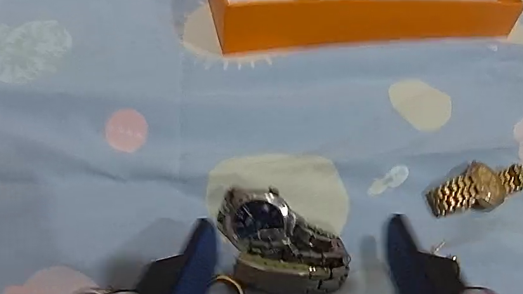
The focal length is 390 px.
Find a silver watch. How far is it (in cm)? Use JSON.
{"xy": [285, 255], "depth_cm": 12.5}
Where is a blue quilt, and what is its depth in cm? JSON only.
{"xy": [32, 129], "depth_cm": 14.5}
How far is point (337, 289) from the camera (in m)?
0.125
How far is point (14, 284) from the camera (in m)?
0.106
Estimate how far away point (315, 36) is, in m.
0.194
